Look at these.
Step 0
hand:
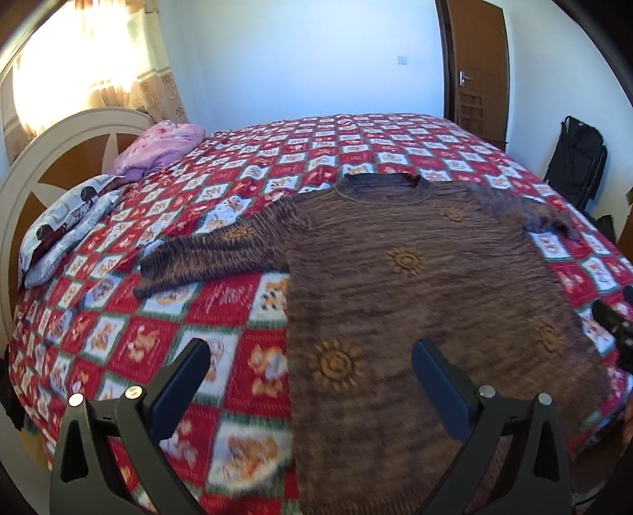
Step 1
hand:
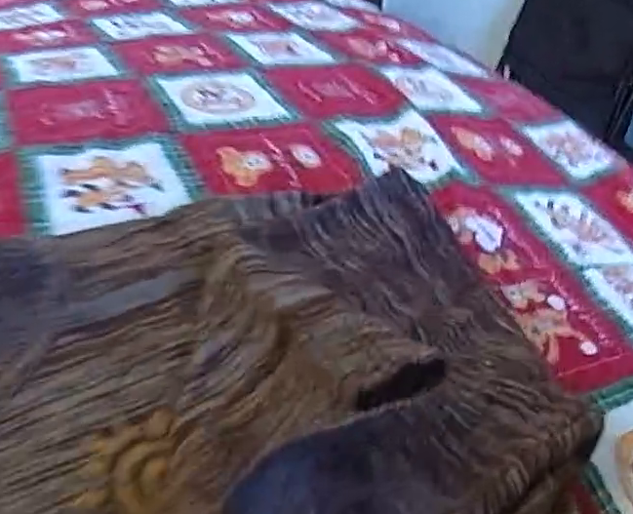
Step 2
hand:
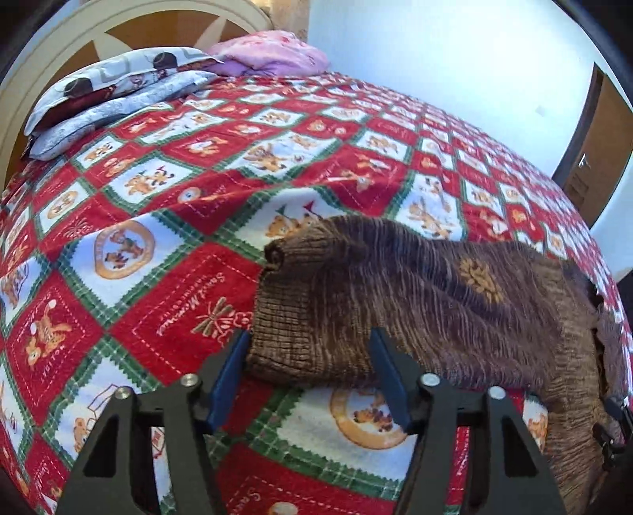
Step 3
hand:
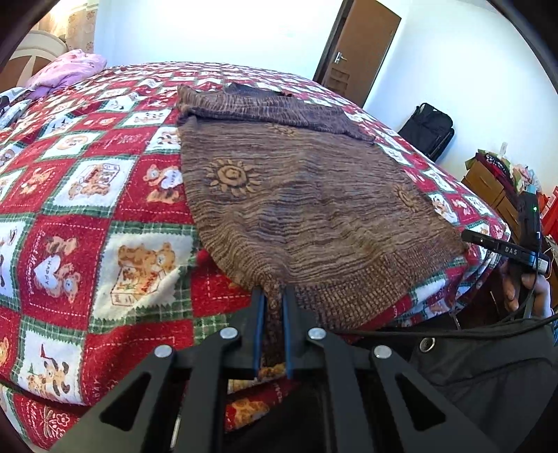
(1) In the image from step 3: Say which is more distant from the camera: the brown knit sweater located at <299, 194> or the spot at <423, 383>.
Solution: the brown knit sweater located at <299, 194>
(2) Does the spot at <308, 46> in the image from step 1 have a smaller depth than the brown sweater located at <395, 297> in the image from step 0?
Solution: no
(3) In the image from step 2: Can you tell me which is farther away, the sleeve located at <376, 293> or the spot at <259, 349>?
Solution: the sleeve located at <376, 293>
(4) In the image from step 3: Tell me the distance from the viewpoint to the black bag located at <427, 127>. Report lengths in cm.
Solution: 151.4cm
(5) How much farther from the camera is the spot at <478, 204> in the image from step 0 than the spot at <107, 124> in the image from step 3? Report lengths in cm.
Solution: 13.3cm
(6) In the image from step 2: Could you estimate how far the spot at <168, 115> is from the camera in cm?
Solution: 32.0cm
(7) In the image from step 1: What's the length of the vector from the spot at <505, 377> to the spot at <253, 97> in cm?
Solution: 27.6cm
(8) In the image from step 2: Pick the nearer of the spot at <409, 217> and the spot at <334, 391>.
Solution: the spot at <334, 391>
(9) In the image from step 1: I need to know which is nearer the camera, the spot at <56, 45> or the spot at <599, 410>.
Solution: the spot at <599, 410>
